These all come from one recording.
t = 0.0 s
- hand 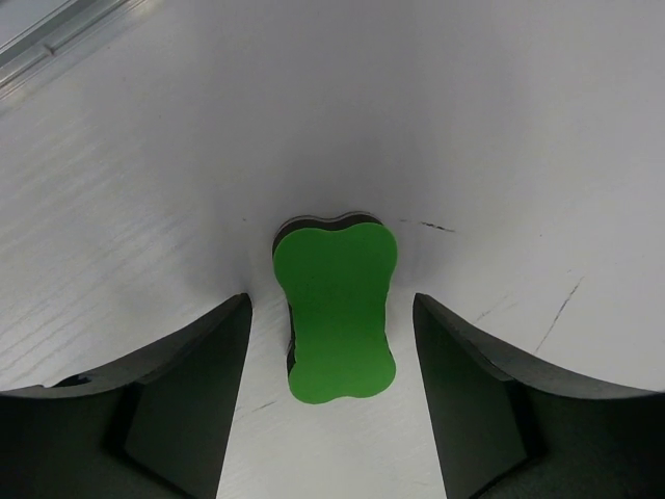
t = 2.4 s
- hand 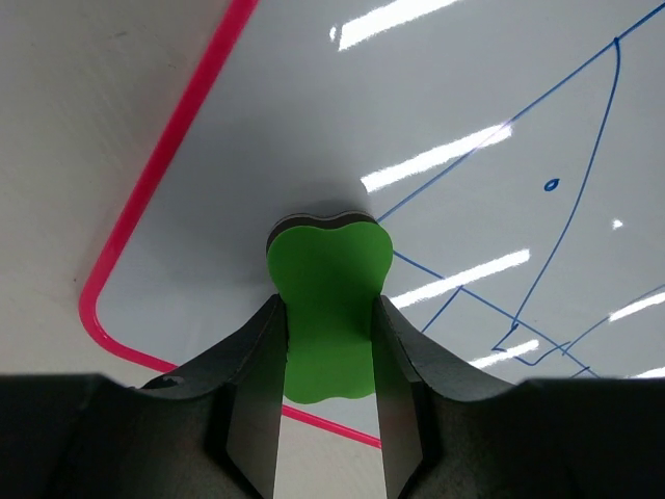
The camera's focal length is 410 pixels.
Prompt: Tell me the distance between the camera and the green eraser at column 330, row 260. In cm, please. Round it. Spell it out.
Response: Fourteen centimetres.

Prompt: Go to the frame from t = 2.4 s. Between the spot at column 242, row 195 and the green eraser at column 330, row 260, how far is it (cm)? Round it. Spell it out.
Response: Four centimetres.

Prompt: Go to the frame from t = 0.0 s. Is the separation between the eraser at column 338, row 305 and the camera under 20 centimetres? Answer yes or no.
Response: Yes.

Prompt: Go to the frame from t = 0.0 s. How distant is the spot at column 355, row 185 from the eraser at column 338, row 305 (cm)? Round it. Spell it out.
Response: Four centimetres.

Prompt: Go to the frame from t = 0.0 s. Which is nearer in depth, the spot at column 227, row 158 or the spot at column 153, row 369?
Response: The spot at column 153, row 369.

